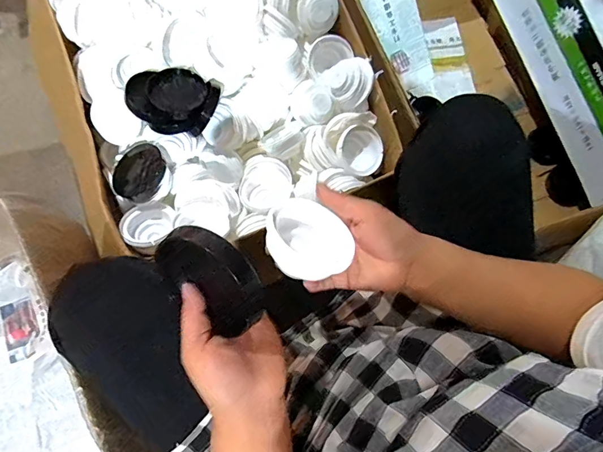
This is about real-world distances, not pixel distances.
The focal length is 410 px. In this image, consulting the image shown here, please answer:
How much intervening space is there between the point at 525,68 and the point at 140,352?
1.12 m

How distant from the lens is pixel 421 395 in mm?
369

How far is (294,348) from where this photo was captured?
0.49 metres

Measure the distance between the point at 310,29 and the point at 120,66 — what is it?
32.2 centimetres

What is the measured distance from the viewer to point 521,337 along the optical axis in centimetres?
39.6

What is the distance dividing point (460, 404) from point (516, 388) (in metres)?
0.04

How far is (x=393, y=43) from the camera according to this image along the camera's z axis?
104.7 cm

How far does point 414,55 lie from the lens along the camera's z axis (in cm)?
106.0

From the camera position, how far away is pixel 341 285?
39.4cm

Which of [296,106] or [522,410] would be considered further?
[296,106]

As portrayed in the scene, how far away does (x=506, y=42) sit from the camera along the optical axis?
1.14 meters

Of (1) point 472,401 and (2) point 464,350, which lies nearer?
(1) point 472,401

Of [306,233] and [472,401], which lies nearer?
[472,401]

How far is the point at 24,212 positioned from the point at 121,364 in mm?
299

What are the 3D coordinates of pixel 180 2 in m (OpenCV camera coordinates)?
(-0.206, -0.379, 0.692)

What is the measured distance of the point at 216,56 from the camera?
2.269 feet

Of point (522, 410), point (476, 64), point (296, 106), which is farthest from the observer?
point (476, 64)

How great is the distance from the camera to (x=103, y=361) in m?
0.46

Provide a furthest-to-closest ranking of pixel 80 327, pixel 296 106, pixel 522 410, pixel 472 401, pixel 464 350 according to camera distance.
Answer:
pixel 296 106 > pixel 80 327 > pixel 464 350 > pixel 472 401 > pixel 522 410

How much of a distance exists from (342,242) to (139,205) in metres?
0.38

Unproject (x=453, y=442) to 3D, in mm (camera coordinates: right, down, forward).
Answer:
(106, 151, 284)

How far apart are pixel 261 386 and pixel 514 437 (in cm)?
17.5

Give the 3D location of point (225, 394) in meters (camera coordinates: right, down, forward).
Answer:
(-0.055, 0.123, 0.298)
